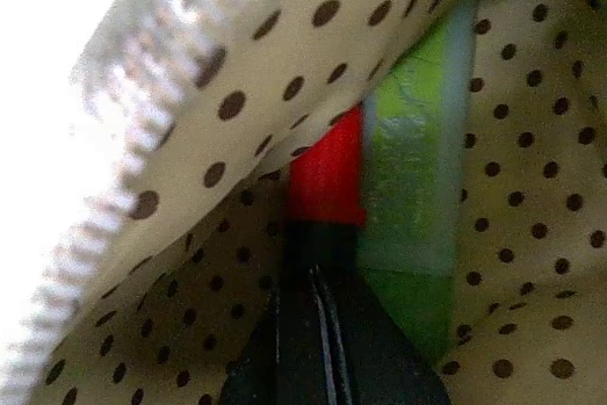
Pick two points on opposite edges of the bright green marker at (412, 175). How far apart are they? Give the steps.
Physical size ≈ 2.0 cm
Edges: (363, 171), (459, 179)
Apparent size = sqrt((459 - 363)^2 + (179 - 171)^2) = 96 px
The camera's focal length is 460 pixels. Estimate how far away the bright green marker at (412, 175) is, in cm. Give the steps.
Distance = focal length * physical size / apparent size = 460 * 2.0 / 96 = 9.6 cm
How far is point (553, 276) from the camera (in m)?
0.091
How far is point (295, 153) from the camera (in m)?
0.089
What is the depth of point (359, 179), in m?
0.094
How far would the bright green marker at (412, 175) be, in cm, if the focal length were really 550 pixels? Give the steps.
Distance = focal length * physical size / apparent size = 550 * 2.0 / 96 = 11.5 cm
